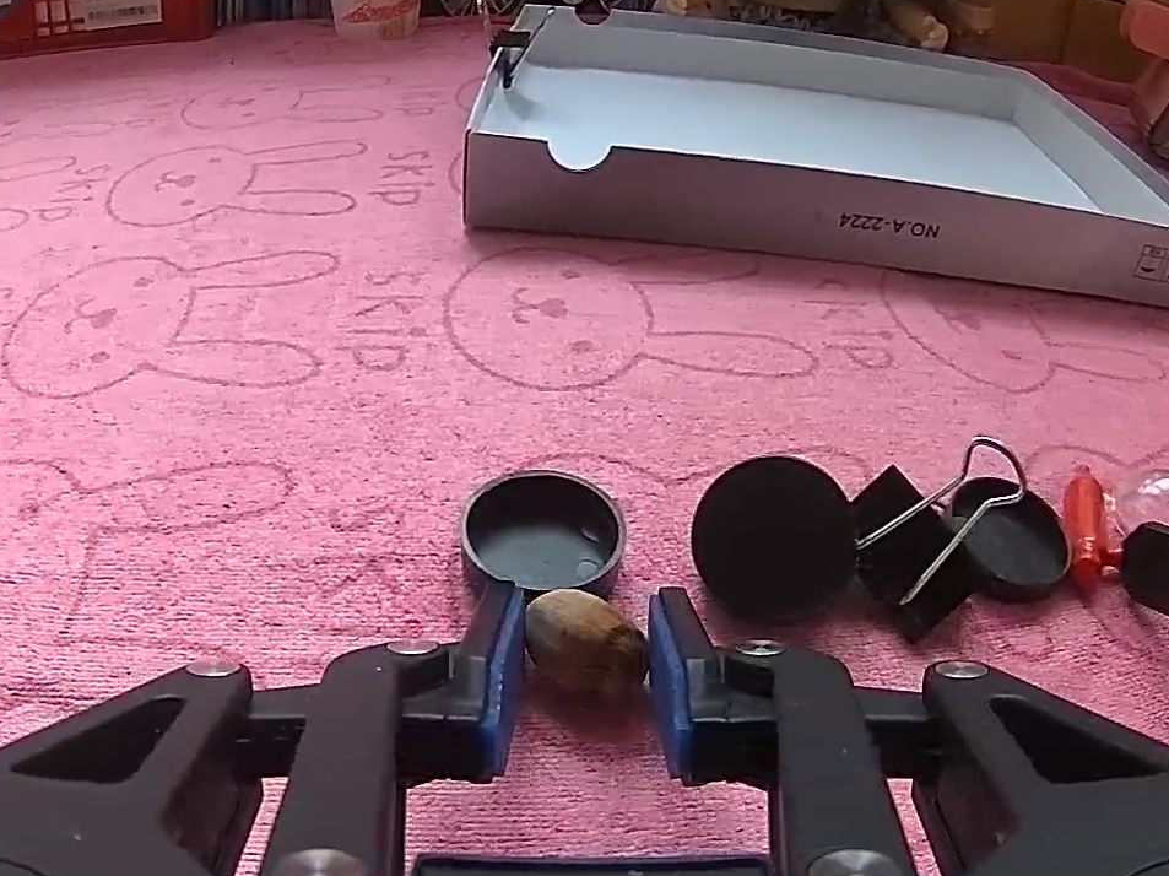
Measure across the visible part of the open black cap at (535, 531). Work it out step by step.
True size ≈ 3.4 cm
Opposite edges: (460, 531), (624, 533)
Size in the image = √((624 - 460)² + (533 - 531)²) = 164 px
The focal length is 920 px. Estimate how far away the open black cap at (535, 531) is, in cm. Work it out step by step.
Depth = focal length · true size / size in the image = 920 · 3.4 / 164 = 19.1 cm
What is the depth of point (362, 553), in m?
0.190
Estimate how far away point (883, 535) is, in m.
0.183
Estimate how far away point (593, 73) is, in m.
0.485
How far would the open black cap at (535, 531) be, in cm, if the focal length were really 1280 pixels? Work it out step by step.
Depth = focal length · true size / size in the image = 1280 · 3.4 / 164 = 26.5 cm
